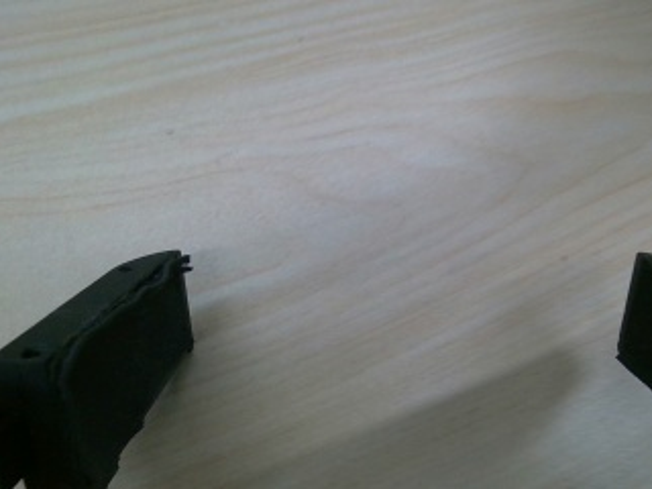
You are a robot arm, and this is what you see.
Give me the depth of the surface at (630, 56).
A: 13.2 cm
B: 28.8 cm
A
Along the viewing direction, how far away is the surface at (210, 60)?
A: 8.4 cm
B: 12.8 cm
B
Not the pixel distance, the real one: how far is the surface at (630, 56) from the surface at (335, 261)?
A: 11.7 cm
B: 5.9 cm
A
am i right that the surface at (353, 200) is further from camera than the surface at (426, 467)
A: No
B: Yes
B
